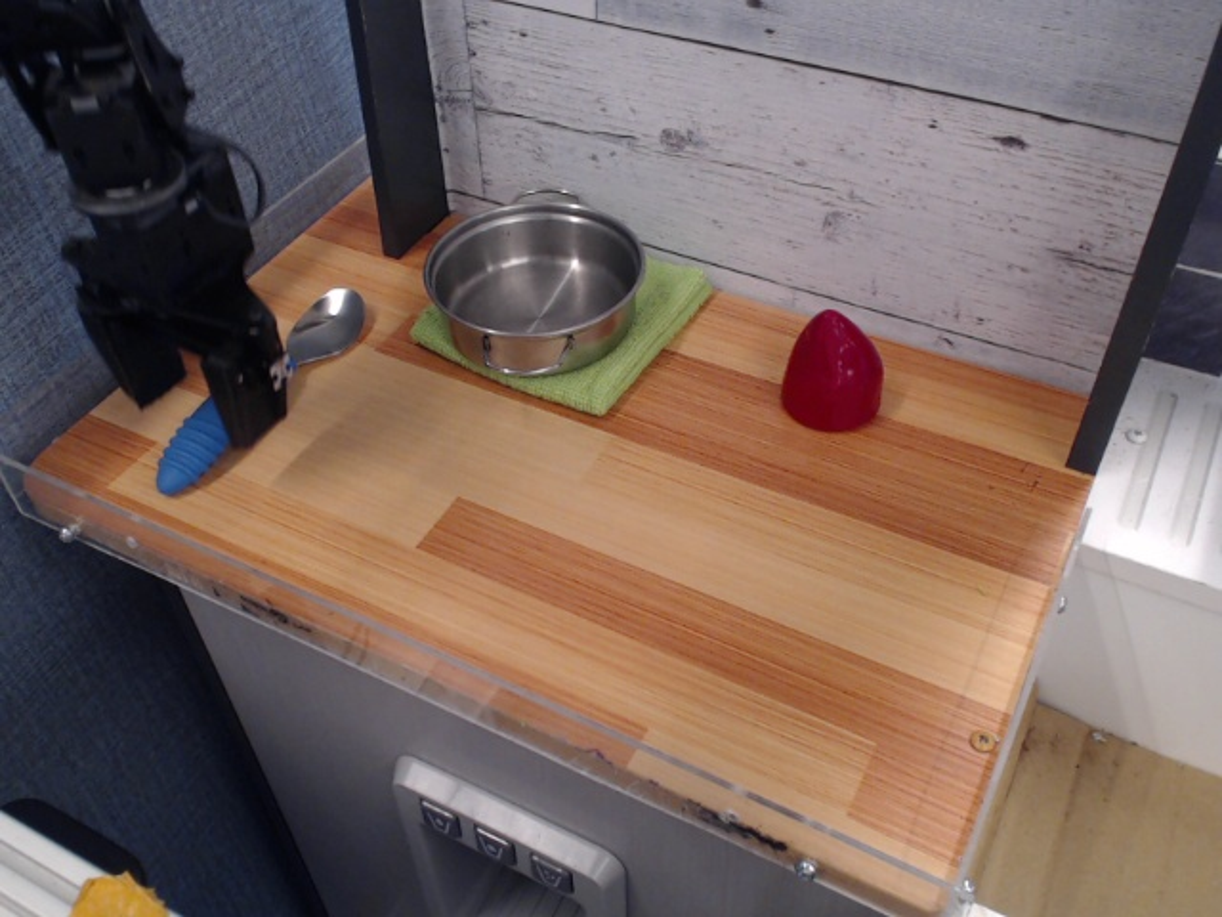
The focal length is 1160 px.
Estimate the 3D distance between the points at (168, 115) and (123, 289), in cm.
7.6
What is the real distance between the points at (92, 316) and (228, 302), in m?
0.065
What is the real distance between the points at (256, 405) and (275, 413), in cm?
1.3
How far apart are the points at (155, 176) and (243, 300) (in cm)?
5.3
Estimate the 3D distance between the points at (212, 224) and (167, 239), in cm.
2.2
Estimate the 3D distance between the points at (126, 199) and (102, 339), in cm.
8.6
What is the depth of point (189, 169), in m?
0.405
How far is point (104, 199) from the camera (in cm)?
38.8
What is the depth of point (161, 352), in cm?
47.8
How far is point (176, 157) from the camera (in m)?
0.406
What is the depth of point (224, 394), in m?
0.433
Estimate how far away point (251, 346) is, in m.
0.426
